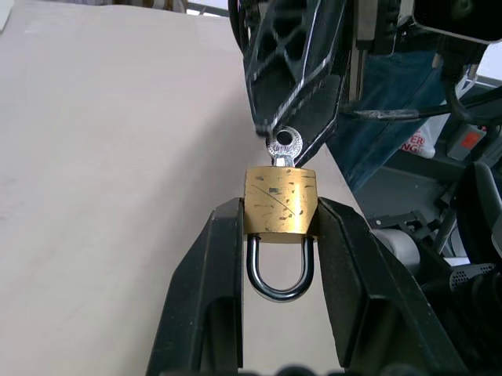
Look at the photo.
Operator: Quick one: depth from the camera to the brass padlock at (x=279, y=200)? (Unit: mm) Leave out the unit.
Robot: 92
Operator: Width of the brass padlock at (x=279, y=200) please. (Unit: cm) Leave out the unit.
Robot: 2.3
